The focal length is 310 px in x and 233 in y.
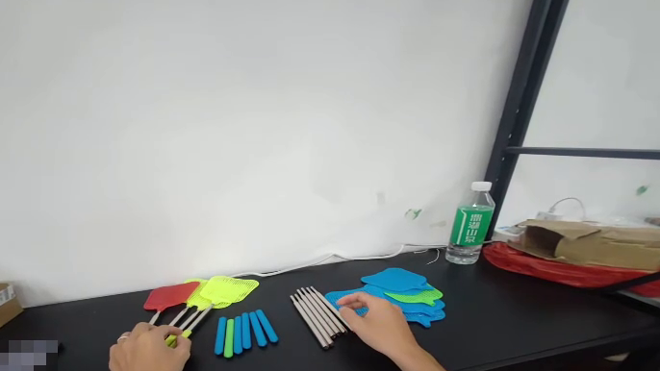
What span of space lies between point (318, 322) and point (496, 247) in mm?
468

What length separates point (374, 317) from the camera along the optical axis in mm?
373

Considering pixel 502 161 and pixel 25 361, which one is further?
pixel 502 161

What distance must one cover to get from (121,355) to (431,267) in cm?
63.8

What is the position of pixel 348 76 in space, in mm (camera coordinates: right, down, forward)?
(24, -234, 622)

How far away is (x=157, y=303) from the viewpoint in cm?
48.4

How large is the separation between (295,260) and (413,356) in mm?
379

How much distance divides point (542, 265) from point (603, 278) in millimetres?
84

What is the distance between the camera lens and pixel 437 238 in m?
0.813

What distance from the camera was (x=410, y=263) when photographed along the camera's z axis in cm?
72.8

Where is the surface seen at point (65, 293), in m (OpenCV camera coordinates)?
(-0.539, 0.278, 0.505)

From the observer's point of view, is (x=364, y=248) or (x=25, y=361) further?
(x=364, y=248)

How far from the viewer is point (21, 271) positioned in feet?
1.588

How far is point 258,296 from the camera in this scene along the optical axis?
0.528 m

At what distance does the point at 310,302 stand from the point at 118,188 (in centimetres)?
45.3

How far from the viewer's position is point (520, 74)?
0.715 meters

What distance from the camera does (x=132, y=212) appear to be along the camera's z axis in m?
0.546

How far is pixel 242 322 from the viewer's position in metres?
0.426

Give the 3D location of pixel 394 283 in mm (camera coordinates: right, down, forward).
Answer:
(126, 246, 567)

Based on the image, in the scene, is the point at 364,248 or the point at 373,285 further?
the point at 364,248

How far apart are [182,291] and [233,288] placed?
101mm
